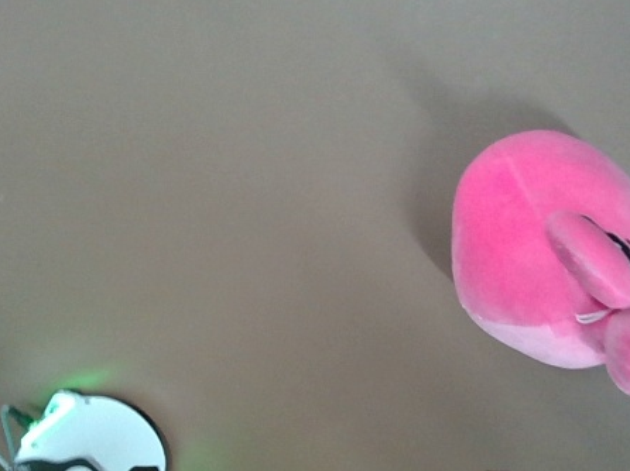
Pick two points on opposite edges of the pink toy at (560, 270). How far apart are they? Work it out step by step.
True size ≈ 16.4 cm
Edges: (550, 131), (568, 367)
Size in the image = √((568 - 550)² + (367 - 131)²) = 237 px
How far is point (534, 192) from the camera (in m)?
0.344
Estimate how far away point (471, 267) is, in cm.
38.4
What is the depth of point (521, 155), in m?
0.362
